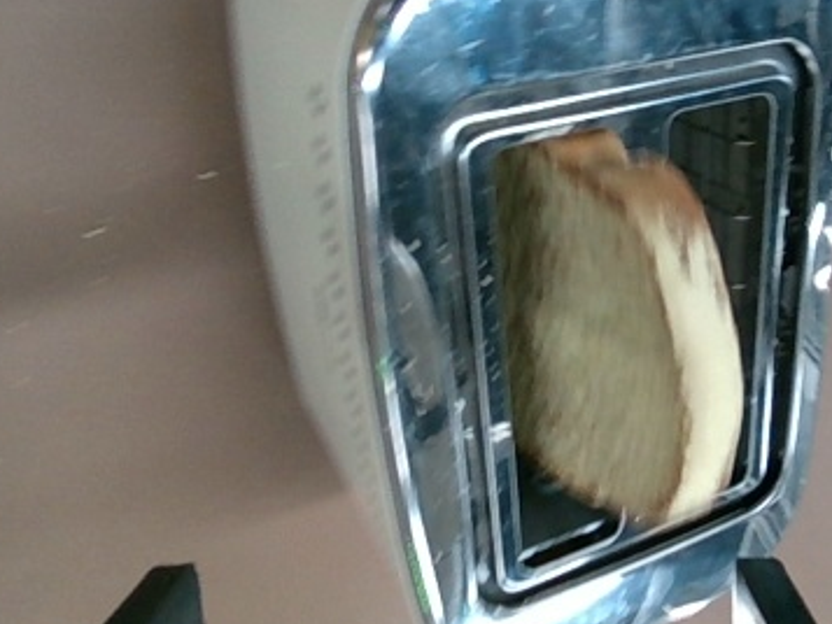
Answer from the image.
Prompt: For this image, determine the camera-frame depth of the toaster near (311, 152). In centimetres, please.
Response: 23.4

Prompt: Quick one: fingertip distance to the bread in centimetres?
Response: 7.8

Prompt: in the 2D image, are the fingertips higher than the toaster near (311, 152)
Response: no

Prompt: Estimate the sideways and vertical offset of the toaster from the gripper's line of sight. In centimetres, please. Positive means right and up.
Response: -4.5, 7.6

